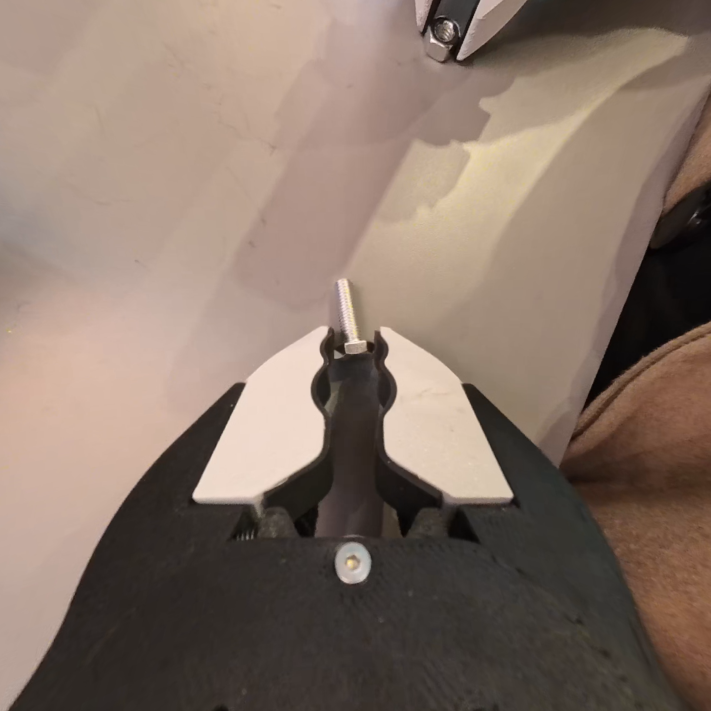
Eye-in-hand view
Q1. So is the white tabletop at pixel (x=154, y=192) further from the camera than 30 centimetres, would you say? Answer yes or no.
A1. no

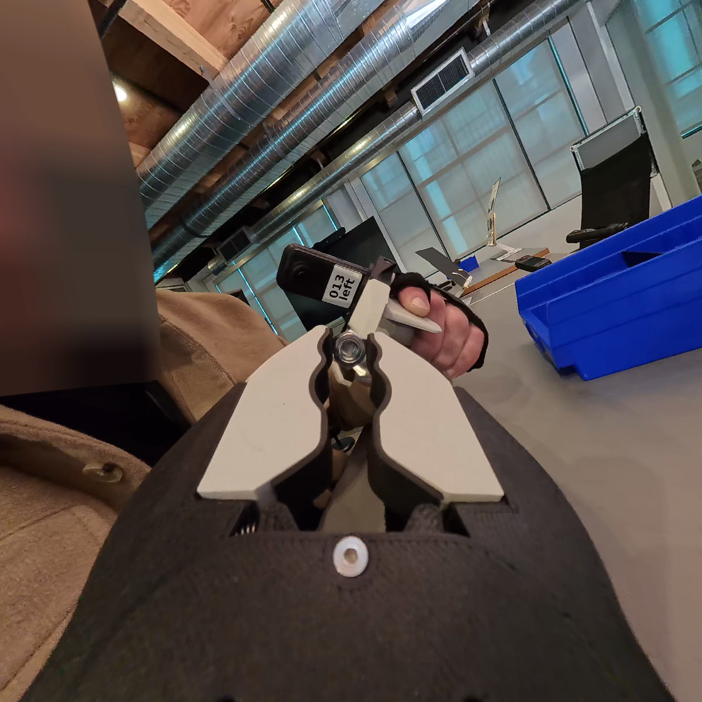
Q2. So is the bolt at pixel (x=350, y=349) further from the camera than 10 centimetres, would you say? Answer yes or no.
A2. yes

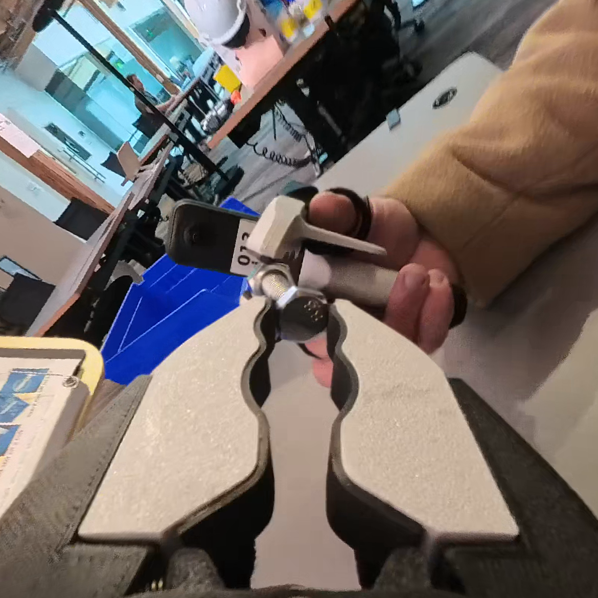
Q3. So is the tan sleeve at pixel (x=555, y=140) further from the camera than 17 centimetres, would you say? Answer yes or no.
A3. yes

